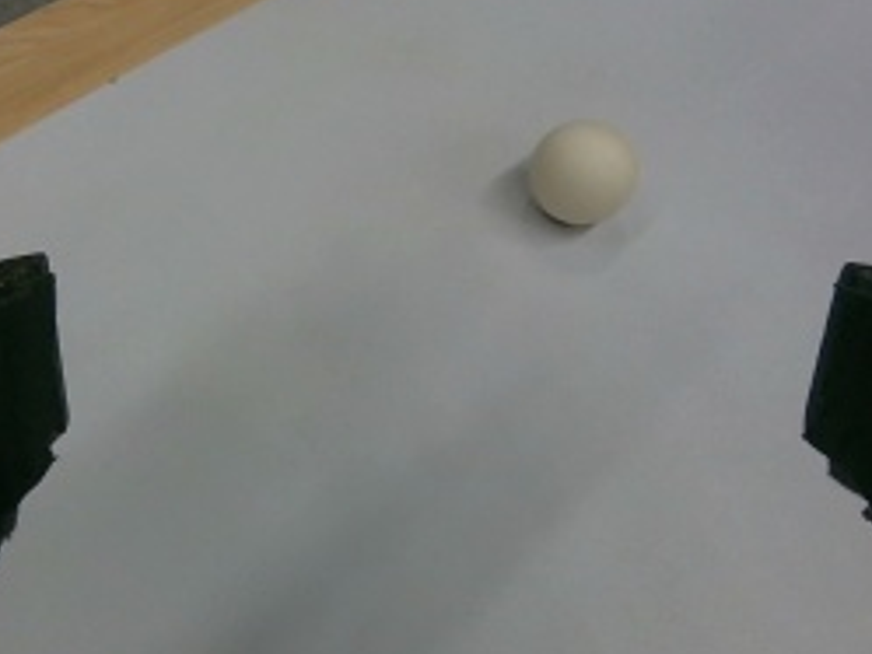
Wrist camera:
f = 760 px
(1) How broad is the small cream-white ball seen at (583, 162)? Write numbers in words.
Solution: Thirty-eight millimetres.
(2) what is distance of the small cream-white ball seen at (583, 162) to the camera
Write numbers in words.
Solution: Two hundred seventy-seven millimetres.
